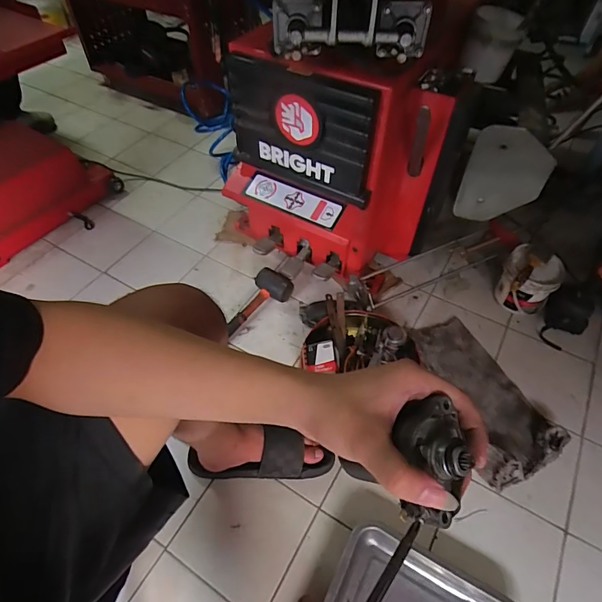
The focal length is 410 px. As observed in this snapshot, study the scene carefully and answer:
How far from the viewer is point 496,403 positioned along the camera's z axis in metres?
0.875

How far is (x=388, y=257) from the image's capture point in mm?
1117

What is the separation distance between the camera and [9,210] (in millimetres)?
1256

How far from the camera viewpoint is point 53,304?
32.7 centimetres

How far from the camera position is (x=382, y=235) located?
3.481 ft

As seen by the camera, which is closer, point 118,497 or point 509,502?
point 118,497

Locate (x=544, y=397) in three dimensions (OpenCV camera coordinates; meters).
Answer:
(0.539, 0.213, 0.905)

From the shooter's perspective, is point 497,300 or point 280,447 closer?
point 280,447

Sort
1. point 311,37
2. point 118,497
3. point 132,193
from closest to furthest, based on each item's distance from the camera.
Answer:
point 118,497 < point 311,37 < point 132,193

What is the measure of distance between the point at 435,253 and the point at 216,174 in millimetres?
751

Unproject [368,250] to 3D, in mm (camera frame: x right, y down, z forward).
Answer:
(174, -131, 1054)

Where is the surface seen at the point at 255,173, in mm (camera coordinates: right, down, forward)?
(-106, -298, 945)

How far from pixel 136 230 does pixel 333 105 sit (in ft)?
2.440

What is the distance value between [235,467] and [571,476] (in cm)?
65.0

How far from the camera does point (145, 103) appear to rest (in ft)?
5.281

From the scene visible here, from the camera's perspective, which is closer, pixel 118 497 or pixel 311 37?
pixel 118 497

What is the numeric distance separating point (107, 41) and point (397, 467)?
2079mm

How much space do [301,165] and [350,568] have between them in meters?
0.766

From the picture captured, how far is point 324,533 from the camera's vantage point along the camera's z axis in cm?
72.9

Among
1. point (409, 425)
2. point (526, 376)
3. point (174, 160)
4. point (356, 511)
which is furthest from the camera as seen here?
point (174, 160)

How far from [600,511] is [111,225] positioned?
136.7cm

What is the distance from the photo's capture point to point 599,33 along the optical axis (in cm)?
198.7

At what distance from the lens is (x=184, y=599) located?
0.670 m
